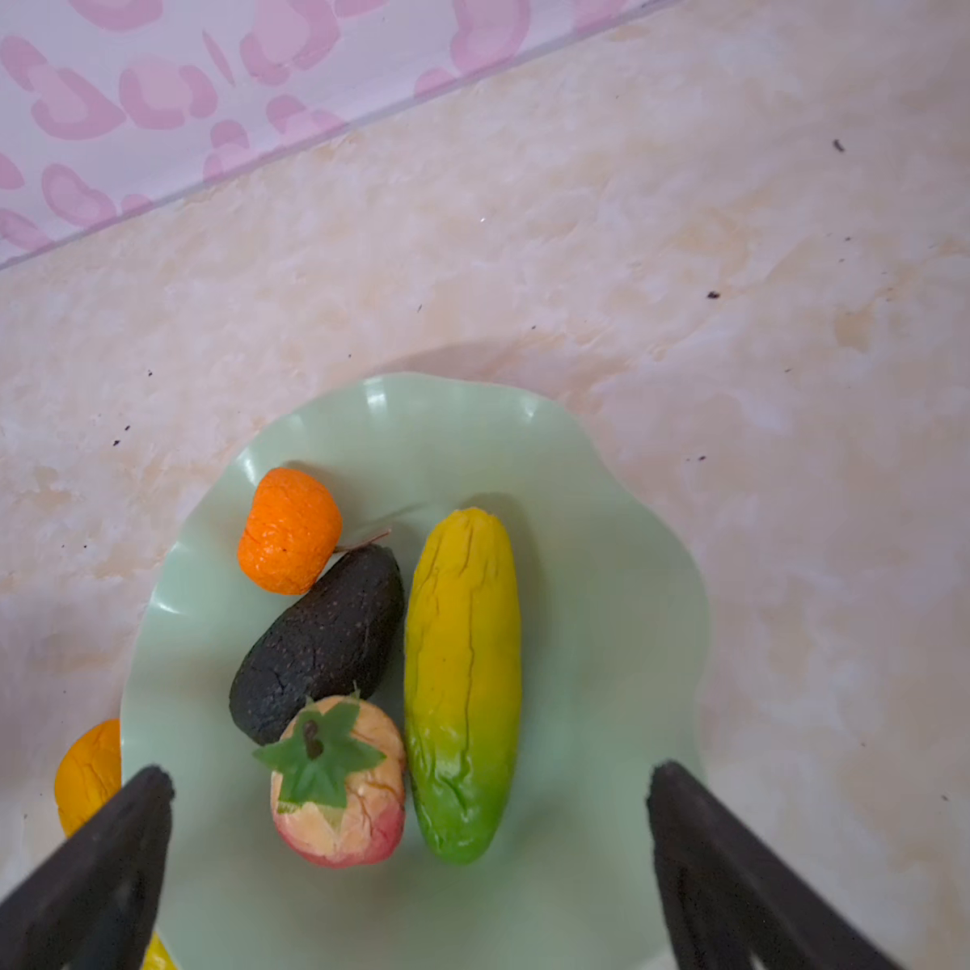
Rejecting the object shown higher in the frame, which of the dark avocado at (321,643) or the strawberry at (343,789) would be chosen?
The strawberry

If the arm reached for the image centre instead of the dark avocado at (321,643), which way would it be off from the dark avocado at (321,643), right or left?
Right

